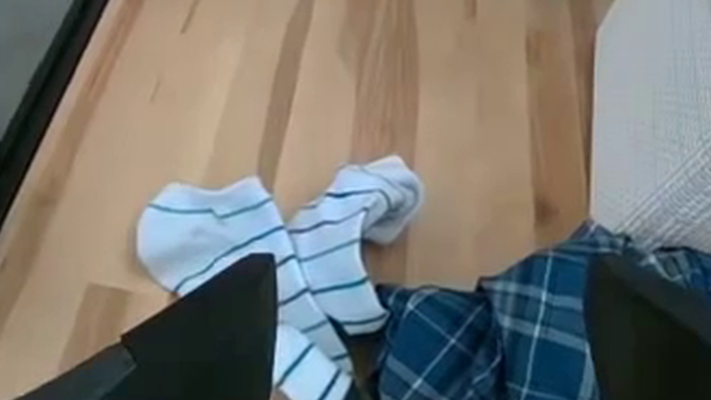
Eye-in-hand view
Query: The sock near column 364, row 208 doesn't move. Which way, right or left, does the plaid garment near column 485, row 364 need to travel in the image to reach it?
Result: left
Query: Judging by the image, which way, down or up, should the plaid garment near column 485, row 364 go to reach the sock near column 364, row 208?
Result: up
